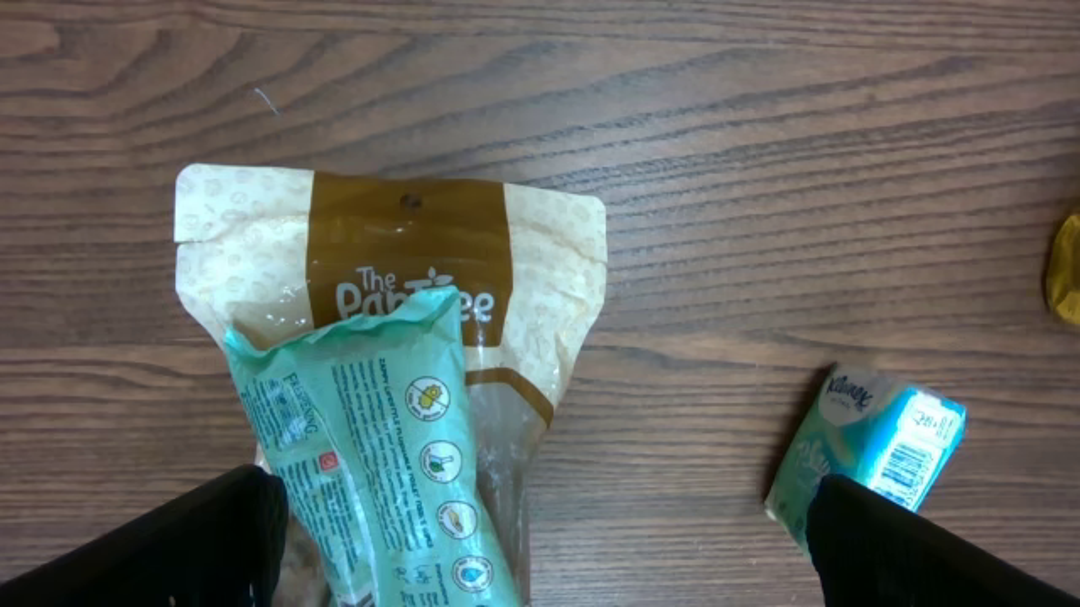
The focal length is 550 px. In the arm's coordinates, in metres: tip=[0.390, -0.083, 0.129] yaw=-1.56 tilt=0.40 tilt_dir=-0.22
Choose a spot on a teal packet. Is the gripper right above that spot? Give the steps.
Teal packet: at (365, 447)
Where the gripper would land: (511, 379)
Offset right in the picture ≈ -0.044 m
Offset up in the picture ≈ -0.014 m
Picture right, in the arm's axes = (cos(yaw), sin(yaw)) = (cos(-1.56), sin(-1.56)) = (0.011, -1.000)
Picture up, in the arm's axes = (-sin(yaw), cos(yaw)) = (1.000, 0.011)
Move = offset right · picture right + offset up · picture up = -0.044 · (0.011, -1.000) + (-0.014) · (1.000, 0.011) = (-0.014, 0.044) m
Goal = tip + move = (0.390, -0.083) + (-0.014, 0.044) = (0.376, -0.039) m
Length of the move = √((-0.014)² + 0.044²) = 0.046 m
Lined up (within 0.02 m)? 0.046 ≥ 0.02, so no
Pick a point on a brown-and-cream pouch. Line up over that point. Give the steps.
Brown-and-cream pouch: at (405, 253)
Where the gripper would land: (511, 379)
Offset right in the picture ≈ -0.036 m
Offset up in the picture ≈ 0.044 m
Picture right, in the arm's axes = (cos(yaw), sin(yaw)) = (cos(-1.56), sin(-1.56)) = (0.011, -1.000)
Picture up, in the arm's axes = (-sin(yaw), cos(yaw)) = (1.000, 0.011)
Move = offset right · picture right + offset up · picture up = -0.036 · (0.011, -1.000) + 0.044 · (1.000, 0.011) = (0.044, 0.036) m
Goal = tip + move = (0.390, -0.083) + (0.044, 0.036) = (0.434, -0.047) m
Length of the move = √(0.044² + 0.036²) = 0.057 m
Lined up before moving (within 0.02 m)? 0.057 ≥ 0.02, so no
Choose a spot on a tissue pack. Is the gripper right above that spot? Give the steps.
Tissue pack: at (869, 442)
Where the gripper would land: (511, 379)
Offset right in the picture ≈ 0.129 m
Offset up in the picture ≈ -0.022 m
Picture right, in the arm's axes = (cos(yaw), sin(yaw)) = (cos(-1.56), sin(-1.56)) = (0.011, -1.000)
Picture up, in the arm's axes = (-sin(yaw), cos(yaw)) = (1.000, 0.011)
Move = offset right · picture right + offset up · picture up = 0.129 · (0.011, -1.000) + (-0.022) · (1.000, 0.011) = (-0.021, -0.129) m
Goal = tip + move = (0.390, -0.083) + (-0.021, -0.129) = (0.369, -0.212) m
Length of the move = √((-0.021)² + (-0.129)²) = 0.131 m
Lined up (within 0.02 m)? 0.131 ≥ 0.02, so no
